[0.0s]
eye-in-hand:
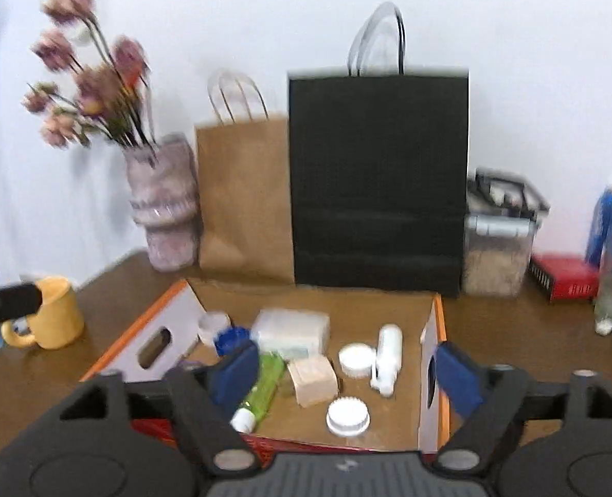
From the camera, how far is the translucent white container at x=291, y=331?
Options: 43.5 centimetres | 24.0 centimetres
43.5 centimetres
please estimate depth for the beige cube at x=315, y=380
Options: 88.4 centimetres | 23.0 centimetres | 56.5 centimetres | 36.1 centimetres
36.1 centimetres
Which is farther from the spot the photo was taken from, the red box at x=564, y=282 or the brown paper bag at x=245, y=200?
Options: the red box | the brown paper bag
the brown paper bag
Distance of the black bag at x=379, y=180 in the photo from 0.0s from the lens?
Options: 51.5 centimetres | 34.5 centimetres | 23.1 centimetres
51.5 centimetres
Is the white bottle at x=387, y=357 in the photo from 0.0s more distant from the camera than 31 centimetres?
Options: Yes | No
Yes
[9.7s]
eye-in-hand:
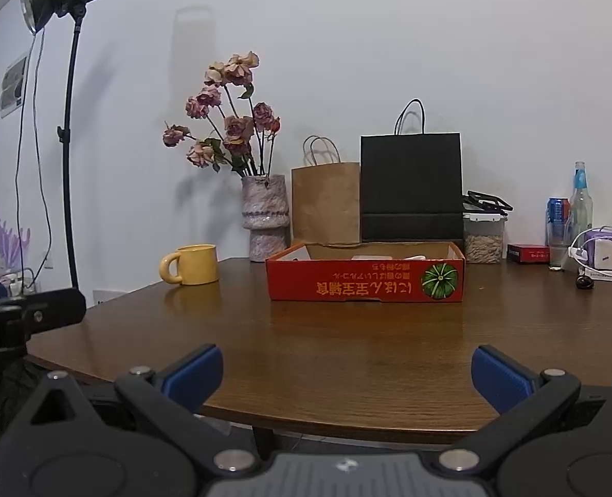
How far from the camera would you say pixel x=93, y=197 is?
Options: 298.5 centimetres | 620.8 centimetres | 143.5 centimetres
143.5 centimetres
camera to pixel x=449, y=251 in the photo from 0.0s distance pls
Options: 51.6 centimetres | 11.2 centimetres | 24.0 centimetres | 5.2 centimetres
51.6 centimetres
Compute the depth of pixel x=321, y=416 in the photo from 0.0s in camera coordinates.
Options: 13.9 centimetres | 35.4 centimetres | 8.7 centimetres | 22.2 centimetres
35.4 centimetres
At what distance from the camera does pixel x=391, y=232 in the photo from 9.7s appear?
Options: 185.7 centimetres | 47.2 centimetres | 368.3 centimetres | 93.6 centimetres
93.6 centimetres
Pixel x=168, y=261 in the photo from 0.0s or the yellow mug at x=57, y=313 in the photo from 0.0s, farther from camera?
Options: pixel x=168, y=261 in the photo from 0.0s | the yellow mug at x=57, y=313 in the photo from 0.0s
pixel x=168, y=261 in the photo from 0.0s
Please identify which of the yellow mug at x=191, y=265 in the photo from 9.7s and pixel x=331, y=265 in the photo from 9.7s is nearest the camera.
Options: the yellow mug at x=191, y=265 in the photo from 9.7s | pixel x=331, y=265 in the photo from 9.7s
pixel x=331, y=265 in the photo from 9.7s
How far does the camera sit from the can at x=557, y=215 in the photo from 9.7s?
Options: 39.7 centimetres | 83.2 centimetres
83.2 centimetres
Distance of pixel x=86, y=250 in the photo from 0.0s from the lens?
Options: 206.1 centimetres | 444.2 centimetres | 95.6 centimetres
95.6 centimetres
